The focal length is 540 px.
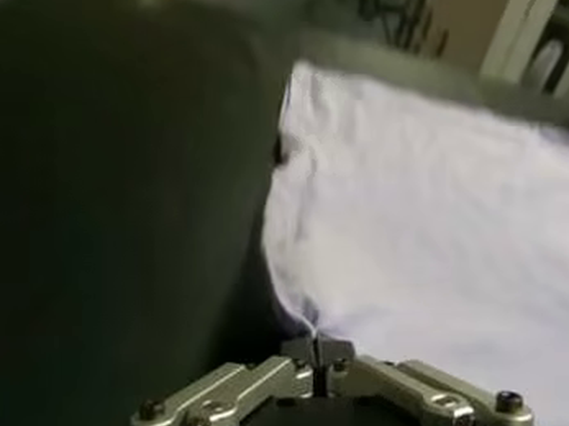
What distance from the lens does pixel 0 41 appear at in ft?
1.559

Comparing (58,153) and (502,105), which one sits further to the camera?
(502,105)

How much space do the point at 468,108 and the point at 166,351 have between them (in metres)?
0.443

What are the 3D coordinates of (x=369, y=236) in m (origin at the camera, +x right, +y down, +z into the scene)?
(0.059, 0.016, 0.369)

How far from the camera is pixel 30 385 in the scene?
24.0cm

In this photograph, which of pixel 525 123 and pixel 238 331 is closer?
pixel 238 331

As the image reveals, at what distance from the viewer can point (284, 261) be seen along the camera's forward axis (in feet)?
1.085

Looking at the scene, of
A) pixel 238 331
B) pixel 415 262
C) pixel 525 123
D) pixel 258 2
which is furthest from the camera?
pixel 258 2

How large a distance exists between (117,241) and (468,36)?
4.646 ft

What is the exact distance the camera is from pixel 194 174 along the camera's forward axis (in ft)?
1.279

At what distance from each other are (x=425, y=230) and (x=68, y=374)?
0.832ft

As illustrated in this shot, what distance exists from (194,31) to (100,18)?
9.5 centimetres

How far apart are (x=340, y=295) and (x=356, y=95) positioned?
27.5cm

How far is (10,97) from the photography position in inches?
16.29

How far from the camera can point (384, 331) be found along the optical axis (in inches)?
11.82

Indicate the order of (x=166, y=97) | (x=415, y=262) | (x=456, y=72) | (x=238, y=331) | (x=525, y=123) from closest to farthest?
(x=238, y=331) → (x=415, y=262) → (x=166, y=97) → (x=525, y=123) → (x=456, y=72)

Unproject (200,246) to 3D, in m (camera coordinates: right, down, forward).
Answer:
(-0.052, 0.021, 0.334)

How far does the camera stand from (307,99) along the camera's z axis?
50.8 cm

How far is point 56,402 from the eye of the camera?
0.780ft

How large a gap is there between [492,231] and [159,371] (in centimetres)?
26.4

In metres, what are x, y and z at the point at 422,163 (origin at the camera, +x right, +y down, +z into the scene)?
(0.119, -0.043, 0.464)

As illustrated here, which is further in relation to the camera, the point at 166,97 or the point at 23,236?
the point at 166,97

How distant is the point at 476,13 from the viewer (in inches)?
57.63
